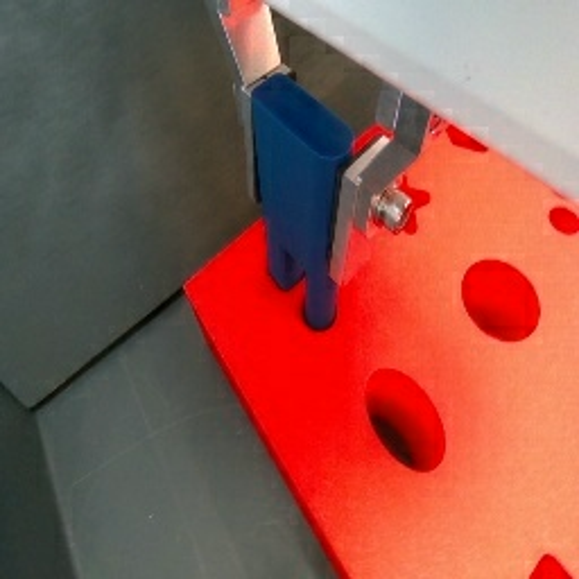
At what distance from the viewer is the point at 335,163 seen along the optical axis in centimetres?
11.1

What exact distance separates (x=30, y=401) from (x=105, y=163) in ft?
0.390

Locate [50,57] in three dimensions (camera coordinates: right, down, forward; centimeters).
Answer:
(-13.1, -9.9, 19.8)

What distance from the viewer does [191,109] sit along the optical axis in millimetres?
233

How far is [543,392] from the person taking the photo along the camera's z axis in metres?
0.151

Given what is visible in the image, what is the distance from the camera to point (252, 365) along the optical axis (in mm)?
168

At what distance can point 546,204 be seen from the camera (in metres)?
0.192

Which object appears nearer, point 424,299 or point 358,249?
point 358,249

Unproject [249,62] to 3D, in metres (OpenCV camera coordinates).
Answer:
(-0.012, -0.063, 0.128)

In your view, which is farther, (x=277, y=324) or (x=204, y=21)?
(x=204, y=21)

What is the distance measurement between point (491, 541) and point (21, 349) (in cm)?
25.1

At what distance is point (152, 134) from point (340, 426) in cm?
17.7

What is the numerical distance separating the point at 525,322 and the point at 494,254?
0.029 m

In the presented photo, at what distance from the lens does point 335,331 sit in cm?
17.2

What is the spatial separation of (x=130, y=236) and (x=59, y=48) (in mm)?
86

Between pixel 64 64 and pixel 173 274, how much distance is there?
0.362 feet

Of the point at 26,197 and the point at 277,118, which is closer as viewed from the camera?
the point at 277,118

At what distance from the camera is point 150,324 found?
9.45 inches

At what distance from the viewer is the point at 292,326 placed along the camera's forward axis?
174mm

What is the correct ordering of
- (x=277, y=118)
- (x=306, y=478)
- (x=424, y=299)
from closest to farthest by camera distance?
(x=277, y=118), (x=306, y=478), (x=424, y=299)

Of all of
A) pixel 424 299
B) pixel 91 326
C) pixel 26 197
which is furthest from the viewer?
pixel 91 326

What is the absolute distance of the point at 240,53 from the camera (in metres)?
0.125

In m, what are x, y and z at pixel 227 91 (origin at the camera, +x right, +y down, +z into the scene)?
(-0.038, -0.103, 0.241)
